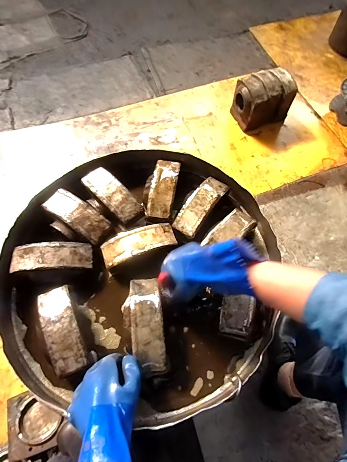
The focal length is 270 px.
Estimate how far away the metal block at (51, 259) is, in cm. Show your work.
Edge pixels: (11, 258), (92, 254)
Real size ≈ 17.3 cm
Apparent size = √((92 − 11)² + (258 − 254)²) = 81 px
Depth = focal length × real size / apparent size = 270 × 17.3 / 81 = 57.7 cm
